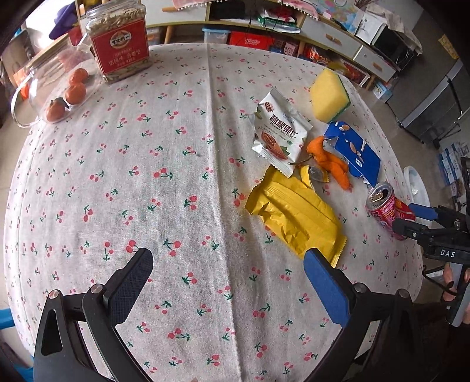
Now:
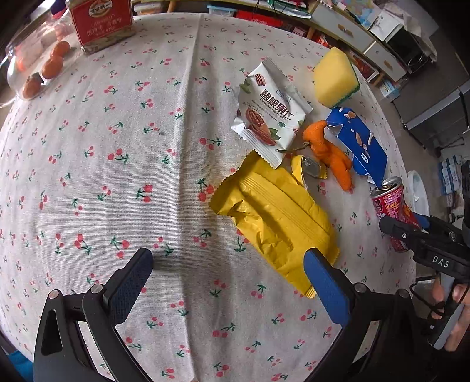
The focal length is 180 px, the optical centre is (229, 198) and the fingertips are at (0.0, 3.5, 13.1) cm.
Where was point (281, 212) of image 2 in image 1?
[297, 209]
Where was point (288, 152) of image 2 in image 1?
[297, 163]
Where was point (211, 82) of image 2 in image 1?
[229, 110]
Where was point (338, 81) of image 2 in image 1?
[332, 101]
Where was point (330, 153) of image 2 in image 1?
[329, 161]
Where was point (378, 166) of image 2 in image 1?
[372, 168]
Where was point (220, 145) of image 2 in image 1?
[244, 162]
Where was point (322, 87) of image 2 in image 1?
[319, 106]
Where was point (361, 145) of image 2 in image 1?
[355, 152]
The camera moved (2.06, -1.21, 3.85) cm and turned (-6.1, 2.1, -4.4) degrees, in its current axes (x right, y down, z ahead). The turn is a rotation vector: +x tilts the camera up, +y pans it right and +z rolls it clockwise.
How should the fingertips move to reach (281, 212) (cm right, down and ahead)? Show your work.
In image 1: (297, 209)
Lens distortion: small
With the camera's turn undone = (297, 209) rotated by (6.1, -2.1, 4.4) degrees = (289, 195)
Shift in y = 195 - 212 = -17 px
Pixels from centre = 195 - 198 = -3 px
Depth = (focal length * move down - pixels from centre * move ahead) / shift = (180 * (-1.21) - (-3) * 3.85) / (-17) = (-217.8 - (-11.55)) / (-17) = -206.25 / (-17) = 12.1 cm
Right of the camera = (x - centre x) * depth / focal length = (281 - 229) * 12.1 / 180 = 3.5 cm
Down from the camera = (y - centre y) * depth / focal length = (212 - 198) * 12.1 / 180 = 0.9 cm
Offset = (right, down, depth) - fingertips = (3.5, 0.9, 12.1) - (0.0, 3.5, 13.1) = (3.5, -2.6, -1.0) cm
Between the fingers? no
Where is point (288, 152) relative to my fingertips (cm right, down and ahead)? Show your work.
In image 1: (297, 163)
Lens distortion: small
With the camera's turn undone = (297, 163) rotated by (6.1, -2.1, 4.4) degrees = (294, 148)
Shift in x = 294 - 288 = 6 px, too small to triangulate
Depth by eye ≈ 14.0 cm
Right of the camera ≈ 4.9 cm
Down from the camera ≈ -3.8 cm
Offset = (right, down, depth) - fingertips = (4.9, -3.8, 14.0) - (0.0, 3.5, 13.1) = (4.9, -7.3, 0.9) cm
Between the fingers? no
